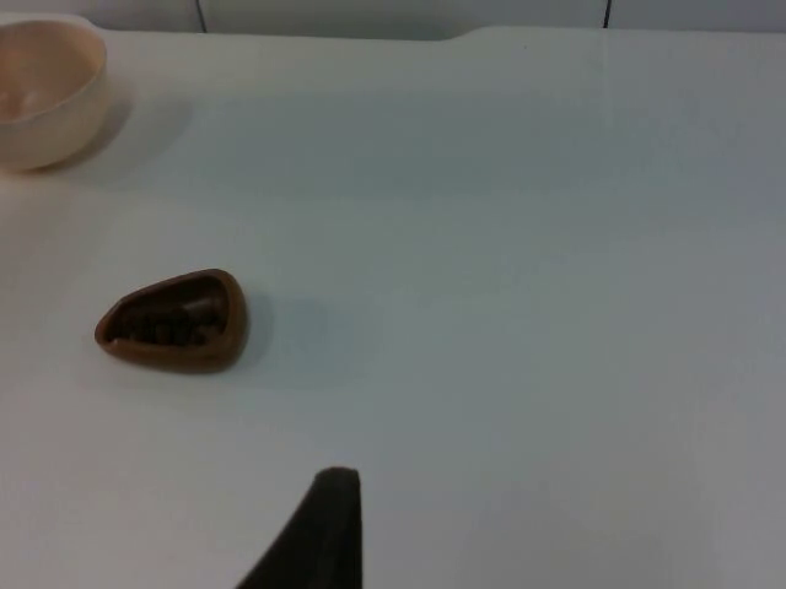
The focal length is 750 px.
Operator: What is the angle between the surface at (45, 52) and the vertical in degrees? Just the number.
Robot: 14
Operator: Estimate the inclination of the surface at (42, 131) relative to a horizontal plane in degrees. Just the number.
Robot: 74
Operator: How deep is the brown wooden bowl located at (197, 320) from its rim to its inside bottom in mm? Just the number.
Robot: 20
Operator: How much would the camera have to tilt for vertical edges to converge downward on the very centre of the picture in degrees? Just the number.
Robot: 41
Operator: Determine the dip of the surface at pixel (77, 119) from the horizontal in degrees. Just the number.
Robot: 75
